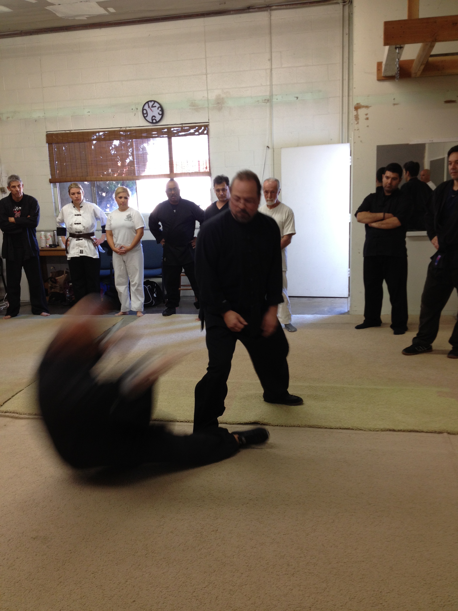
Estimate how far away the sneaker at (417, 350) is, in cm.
571.5
